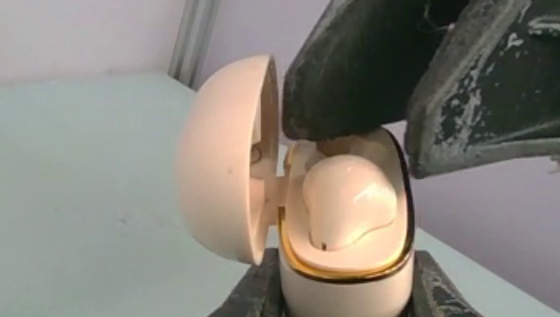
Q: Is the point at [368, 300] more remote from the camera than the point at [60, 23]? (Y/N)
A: N
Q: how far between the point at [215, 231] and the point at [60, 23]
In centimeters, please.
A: 72.6 centimeters
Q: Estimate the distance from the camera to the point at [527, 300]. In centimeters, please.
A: 67.0 centimeters
